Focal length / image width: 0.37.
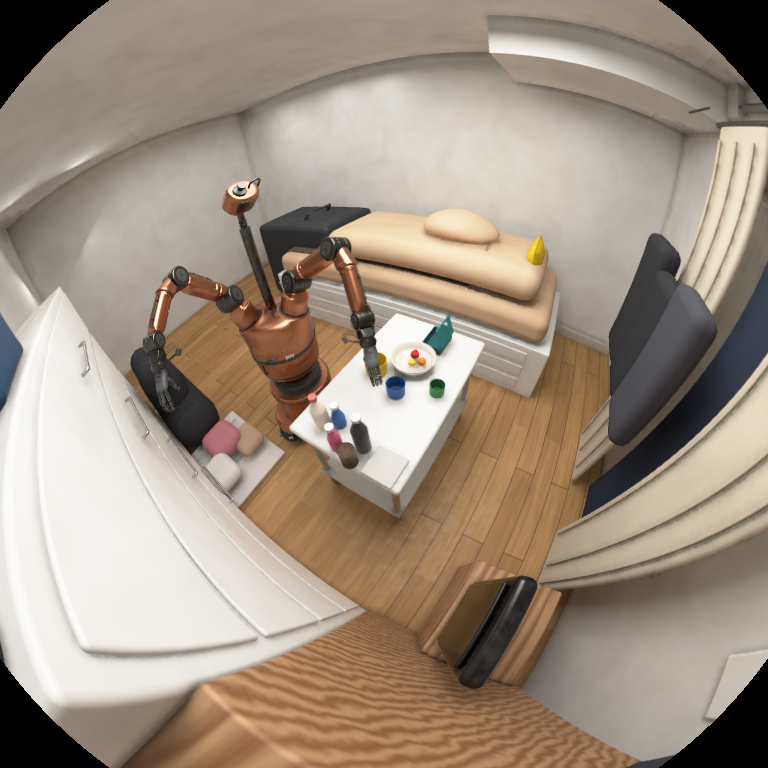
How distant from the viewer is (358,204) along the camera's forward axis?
111.17 inches

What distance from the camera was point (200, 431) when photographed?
71.72 inches

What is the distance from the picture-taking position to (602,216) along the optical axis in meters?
1.558

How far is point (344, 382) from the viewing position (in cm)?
135.1

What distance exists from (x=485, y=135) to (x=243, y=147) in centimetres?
336.0

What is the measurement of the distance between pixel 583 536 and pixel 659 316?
40.12 inches

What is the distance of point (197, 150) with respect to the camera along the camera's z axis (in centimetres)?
223.2

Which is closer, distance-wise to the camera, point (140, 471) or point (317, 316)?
point (140, 471)

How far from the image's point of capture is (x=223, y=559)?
567 mm

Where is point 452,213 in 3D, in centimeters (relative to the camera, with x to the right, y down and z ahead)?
(49.6, -123.5, 176.7)

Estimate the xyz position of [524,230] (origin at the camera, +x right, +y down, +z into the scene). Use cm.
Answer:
(126.8, -138.5, 209.2)

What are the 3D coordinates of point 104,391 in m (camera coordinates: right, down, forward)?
(-1.214, 0.033, 0.810)

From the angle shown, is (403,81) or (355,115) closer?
(403,81)

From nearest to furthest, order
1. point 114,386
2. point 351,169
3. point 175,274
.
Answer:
point 175,274 < point 114,386 < point 351,169

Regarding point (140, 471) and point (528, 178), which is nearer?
point (140, 471)

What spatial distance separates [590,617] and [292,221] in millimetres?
3948

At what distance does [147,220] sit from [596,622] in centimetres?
519.0

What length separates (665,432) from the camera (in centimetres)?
80.9

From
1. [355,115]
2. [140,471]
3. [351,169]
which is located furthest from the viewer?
[351,169]

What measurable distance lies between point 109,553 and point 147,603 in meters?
0.087

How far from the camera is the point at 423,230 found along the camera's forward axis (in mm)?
2019

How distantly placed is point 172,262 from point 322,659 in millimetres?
4202

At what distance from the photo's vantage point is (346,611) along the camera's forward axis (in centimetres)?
93.4
